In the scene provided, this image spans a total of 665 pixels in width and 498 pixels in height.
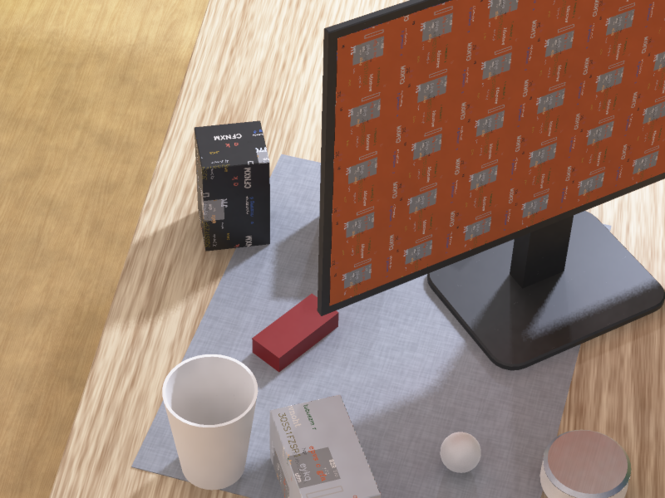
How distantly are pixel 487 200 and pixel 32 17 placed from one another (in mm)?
1692

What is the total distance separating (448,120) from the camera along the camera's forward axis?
1567 mm

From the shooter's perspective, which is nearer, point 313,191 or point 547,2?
point 547,2

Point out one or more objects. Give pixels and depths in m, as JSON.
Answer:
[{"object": "box", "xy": [233, 185], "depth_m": 1.809}, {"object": "can", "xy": [584, 466], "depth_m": 1.630}]

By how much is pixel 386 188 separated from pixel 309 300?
0.247 meters

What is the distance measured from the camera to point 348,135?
151.0 centimetres

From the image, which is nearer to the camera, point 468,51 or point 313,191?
point 468,51

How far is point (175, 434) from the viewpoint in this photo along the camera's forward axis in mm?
1594

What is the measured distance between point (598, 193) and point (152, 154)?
4.194ft

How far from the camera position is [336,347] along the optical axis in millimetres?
1778

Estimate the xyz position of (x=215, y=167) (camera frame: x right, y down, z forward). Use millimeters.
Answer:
(-123, -86, 1787)

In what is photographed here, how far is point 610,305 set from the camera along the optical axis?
1815 millimetres

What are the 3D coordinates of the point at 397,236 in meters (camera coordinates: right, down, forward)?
(0.063, -0.012, 1.641)

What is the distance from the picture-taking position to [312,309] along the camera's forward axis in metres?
1.785

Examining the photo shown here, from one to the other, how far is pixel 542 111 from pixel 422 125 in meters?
0.143

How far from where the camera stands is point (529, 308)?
181.0 cm

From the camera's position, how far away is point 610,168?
1.751 m

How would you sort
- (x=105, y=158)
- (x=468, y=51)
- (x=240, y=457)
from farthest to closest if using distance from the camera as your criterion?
(x=105, y=158), (x=240, y=457), (x=468, y=51)
